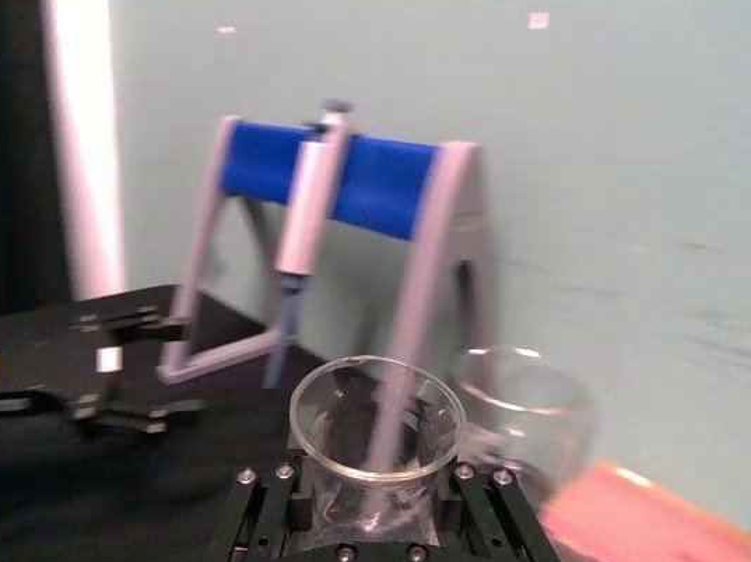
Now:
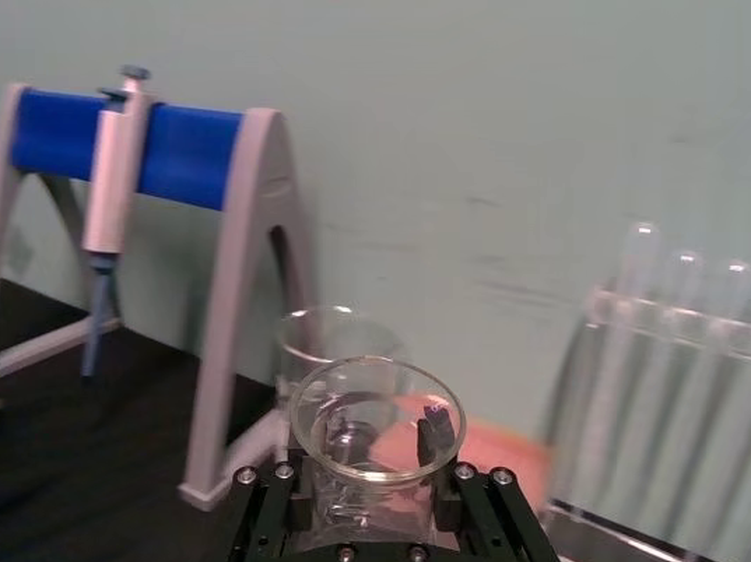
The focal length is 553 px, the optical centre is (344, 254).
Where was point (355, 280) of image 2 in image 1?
[541, 323]
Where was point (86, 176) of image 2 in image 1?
[284, 202]
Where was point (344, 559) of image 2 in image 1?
on the gripper
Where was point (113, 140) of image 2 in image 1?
[313, 169]
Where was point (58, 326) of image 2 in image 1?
[240, 337]
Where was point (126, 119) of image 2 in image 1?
[326, 149]
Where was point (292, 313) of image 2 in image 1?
[471, 351]
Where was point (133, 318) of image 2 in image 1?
[308, 337]
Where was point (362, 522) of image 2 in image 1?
moved
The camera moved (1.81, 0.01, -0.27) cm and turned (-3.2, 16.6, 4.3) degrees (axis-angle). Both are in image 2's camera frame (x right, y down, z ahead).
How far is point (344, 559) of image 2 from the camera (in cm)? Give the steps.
Match in image 1: it moves with the camera, so can't triangulate
Estimated depth: about 10.2 cm
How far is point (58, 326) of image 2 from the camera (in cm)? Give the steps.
Match in image 1: (240, 337)
Lens distortion: small
With the camera's turn undone = (240, 337) rotated by (3.2, -16.6, -4.3) degrees = (67, 327)
Disparity in x = 67 - 58 = 9 px, too small to triangulate
Estimated depth: about 64.1 cm
